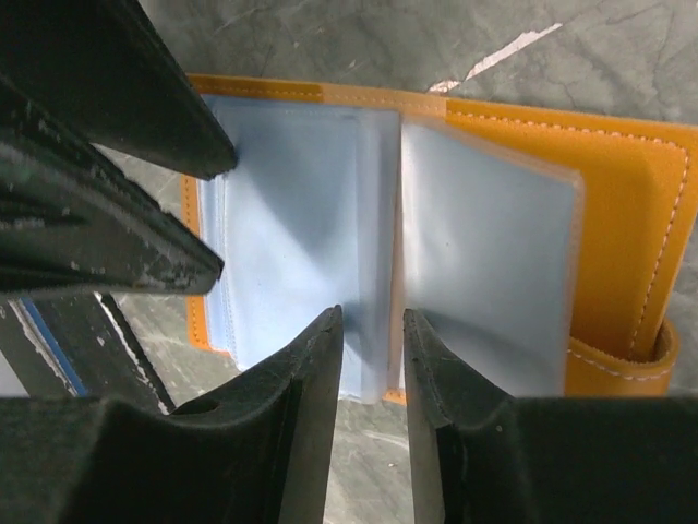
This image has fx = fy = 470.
<question>Tell me how far it is between the spot at (397, 194) and the spot at (378, 187). (Unit: centimeters)</question>
<answer>0.6</answer>
<question>In terms of distance to the camera, which is greater: the card holder at (616, 197) or the spot at (346, 158)?</question>
<answer>spot at (346, 158)</answer>
<question>What is the depth value of the spot at (543, 252), in centimeters?</question>
<answer>11.6</answer>
<question>As seen in the photo, which lies farther from the camera: the spot at (377, 306) or the spot at (95, 464)?</question>
<answer>spot at (377, 306)</answer>
<question>Is the spot at (14, 497) farther from the camera than the spot at (397, 194)? Return a boolean.</question>
<answer>False</answer>
